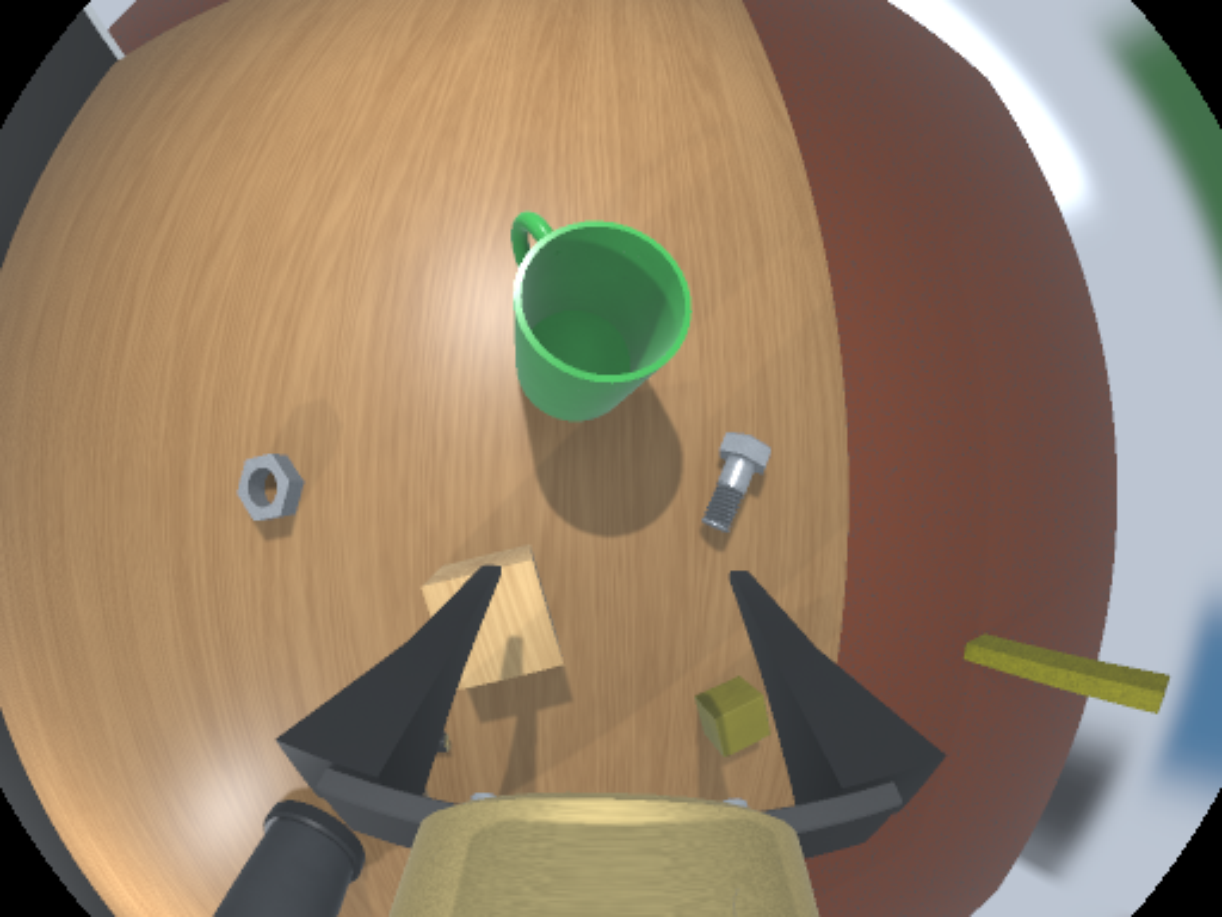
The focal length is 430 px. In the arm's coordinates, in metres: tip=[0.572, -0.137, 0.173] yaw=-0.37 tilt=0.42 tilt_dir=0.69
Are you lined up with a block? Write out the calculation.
Block: pixel (509, 617)
Spot straight below the gripper: (575, 537)
Offset right in the image ≈ -0.039 m
Offset up in the image ≈ -0.033 m
Image right, in the arm's axes = (cos(yaw), sin(yaw)) = (cos(-0.37), sin(-0.37)) = (0.932, -0.362)
Image up, in the arm's axes = (-sin(yaw), cos(yaw)) = (0.362, 0.932)
Move = offset right × image right + offset up × image up = -0.039 × (0.932, -0.362) + (-0.033) × (0.362, 0.932) = (-0.048, -0.017) m
Goal = tip + move = (0.572, -0.137) + (-0.048, -0.017) = (0.524, -0.154) m
Length of the move = √((-0.048)² + (-0.017)²) = 0.051 m
Lined up (within 0.02 m)? 0.051 ≥ 0.02, so no
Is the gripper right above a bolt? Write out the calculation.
Bolt: pixel (736, 476)
Spot straight below the gripper: (575, 537)
Offset right in the image ≈ 0.096 m
Offset up in the image ≈ 0.039 m
Image right, in the arm's axes = (cos(yaw), sin(yaw)) = (cos(-0.37), sin(-0.37)) = (0.932, -0.362)
Image up, in the arm's axes = (-sin(yaw), cos(yaw)) = (0.362, 0.932)
Move = offset right × image right + offset up × image up = 0.096 × (0.932, -0.362) + 0.039 × (0.362, 0.932) = (0.104, 0.002) m
Goal = tip + move = (0.572, -0.137) + (0.104, 0.002) = (0.676, -0.135) m
Length of the move = √(0.104² + 0.002²) = 0.104 m
Lined up (within 0.02 m)? 0.104 ≥ 0.02, so no
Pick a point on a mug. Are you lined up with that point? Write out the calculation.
Mug: pixel (593, 314)
Spot straight below the gripper: (575, 537)
Offset right in the image ≈ 0.007 m
Offset up in the image ≈ 0.142 m
Image right, in the arm's axes = (cos(yaw), sin(yaw)) = (cos(-0.37), sin(-0.37)) = (0.932, -0.362)
Image up, in the arm's axes = (-sin(yaw), cos(yaw)) = (0.362, 0.932)
Move = offset right × image right + offset up × image up = 0.007 × (0.932, -0.362) + 0.142 × (0.362, 0.932) = (0.058, 0.130) m
Goal = tip + move = (0.572, -0.137) + (0.058, 0.130) = (0.630, -0.007) m
Length of the move = √(0.058² + 0.130²) = 0.142 m
Lined up (within 0.02 m)? 0.142 ≥ 0.02, so no
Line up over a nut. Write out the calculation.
Nut: pixel (256, 485)
Spot straight below the gripper: (575, 537)
Offset right in the image ≈ -0.212 m
Offset up in the image ≈ 0.023 m
Image right, in the arm's axes = (cos(yaw), sin(yaw)) = (cos(-0.37), sin(-0.37)) = (0.932, -0.362)
Image up, in the arm's axes = (-sin(yaw), cos(yaw)) = (0.362, 0.932)
Move = offset right × image right + offset up × image up = -0.212 × (0.932, -0.362) + 0.023 × (0.362, 0.932) = (-0.189, 0.098) m
Goal = tip + move = (0.572, -0.137) + (-0.189, 0.098) = (0.383, -0.039) m
Length of the move = √((-0.189)² + 0.098²) = 0.213 m
Already lined up (within 0.02 m)? 0.213 ≥ 0.02, so no
